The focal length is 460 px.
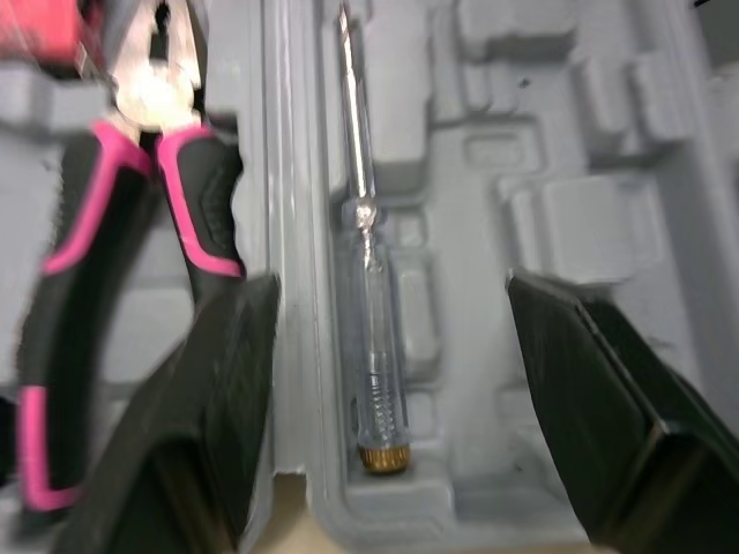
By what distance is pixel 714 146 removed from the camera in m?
0.12

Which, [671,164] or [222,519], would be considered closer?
[222,519]

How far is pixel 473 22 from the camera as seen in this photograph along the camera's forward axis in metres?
0.13

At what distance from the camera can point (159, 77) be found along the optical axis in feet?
0.42

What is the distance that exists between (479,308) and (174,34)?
0.12 m

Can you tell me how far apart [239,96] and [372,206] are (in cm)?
4.9

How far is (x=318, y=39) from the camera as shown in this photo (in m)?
0.13

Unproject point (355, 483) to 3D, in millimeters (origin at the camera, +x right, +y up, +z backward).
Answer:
(-3, -48, -105)

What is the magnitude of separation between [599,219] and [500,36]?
0.06 meters

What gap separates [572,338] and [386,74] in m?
0.09

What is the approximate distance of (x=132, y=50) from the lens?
0.426 ft

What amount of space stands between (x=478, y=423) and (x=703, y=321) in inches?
2.65

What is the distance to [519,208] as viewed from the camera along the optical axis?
4.93 inches

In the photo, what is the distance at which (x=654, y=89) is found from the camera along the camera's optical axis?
12.7cm

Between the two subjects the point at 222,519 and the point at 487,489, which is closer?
the point at 222,519

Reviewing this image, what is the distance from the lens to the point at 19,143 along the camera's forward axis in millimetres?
130

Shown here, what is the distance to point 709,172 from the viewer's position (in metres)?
0.12

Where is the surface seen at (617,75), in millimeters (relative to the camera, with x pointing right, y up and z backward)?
(73, 59, -131)

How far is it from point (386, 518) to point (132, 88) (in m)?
0.13

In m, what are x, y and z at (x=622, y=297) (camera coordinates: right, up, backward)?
(0.072, -0.006, -0.127)

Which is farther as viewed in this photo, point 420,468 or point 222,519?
point 420,468
